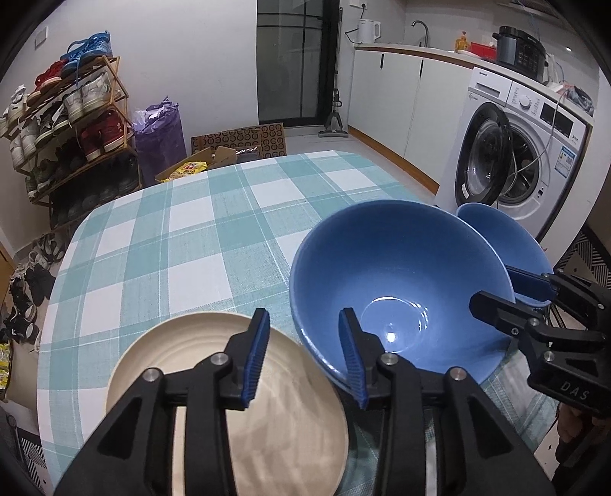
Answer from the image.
I need the actual distance from pixel (155,330) to the cream plate at (280,407), not the on-screen one. Use meters. Format: JSON
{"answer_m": 0.124}

How far off is the purple bag from whoever took this picture, in meters? Format: JSON
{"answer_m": 0.667}

Point to a large blue bowl, then give the depth in meters. Format: JSON
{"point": [397, 275], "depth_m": 0.209}

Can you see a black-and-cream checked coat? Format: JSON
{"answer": false}

At which pixel can you see a smaller blue bowl, and how far away, in meters? Format: JSON
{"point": [500, 237], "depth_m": 0.249}

Estimate how far from the lens pixel (279,194) is. Use meters. Format: JSON
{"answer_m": 0.387}

